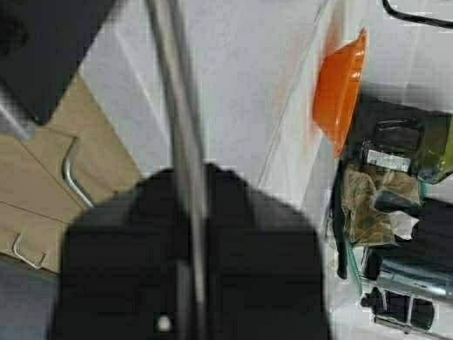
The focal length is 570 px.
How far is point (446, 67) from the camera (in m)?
1.05
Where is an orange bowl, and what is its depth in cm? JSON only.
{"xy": [339, 80], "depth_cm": 68.4}
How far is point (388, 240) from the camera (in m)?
1.27
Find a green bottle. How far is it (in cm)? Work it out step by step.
Position in the image: (418, 143)
Opposite edges: (406, 172), (419, 109)
Size in the image = sqrt((419 - 406)^2 + (172 - 109)^2) = 64 px
Physical size ≈ 12.4 cm
Distance from the camera = focal length * physical size / size in the image = 570 * 12.4 / 64 = 110.4 cm
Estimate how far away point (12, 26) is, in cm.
19.3
